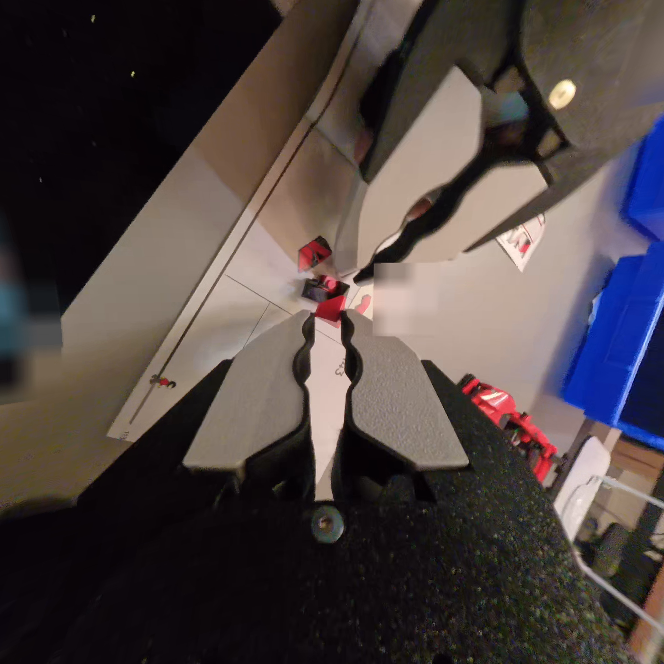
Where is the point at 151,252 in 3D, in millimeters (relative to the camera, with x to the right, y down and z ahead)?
(-78, -34, 120)

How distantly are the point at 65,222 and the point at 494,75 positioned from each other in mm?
157

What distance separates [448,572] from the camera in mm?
44

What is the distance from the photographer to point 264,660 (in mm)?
37

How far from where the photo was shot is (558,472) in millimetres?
295

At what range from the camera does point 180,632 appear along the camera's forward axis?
0.038m

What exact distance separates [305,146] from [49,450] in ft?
0.590

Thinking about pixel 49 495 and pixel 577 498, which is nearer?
pixel 49 495

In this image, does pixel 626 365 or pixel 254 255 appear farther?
pixel 626 365

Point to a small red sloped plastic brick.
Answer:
[329, 310]

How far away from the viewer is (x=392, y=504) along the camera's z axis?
53mm

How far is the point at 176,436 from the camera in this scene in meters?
0.069

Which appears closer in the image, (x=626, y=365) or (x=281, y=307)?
(x=281, y=307)

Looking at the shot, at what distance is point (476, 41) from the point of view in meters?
0.078

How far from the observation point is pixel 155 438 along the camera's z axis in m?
0.069

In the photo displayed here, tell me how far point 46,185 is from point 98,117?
32 millimetres

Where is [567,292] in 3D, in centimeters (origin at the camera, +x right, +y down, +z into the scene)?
(25.8, -4.3, 30.5)

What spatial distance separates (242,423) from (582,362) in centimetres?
41.6
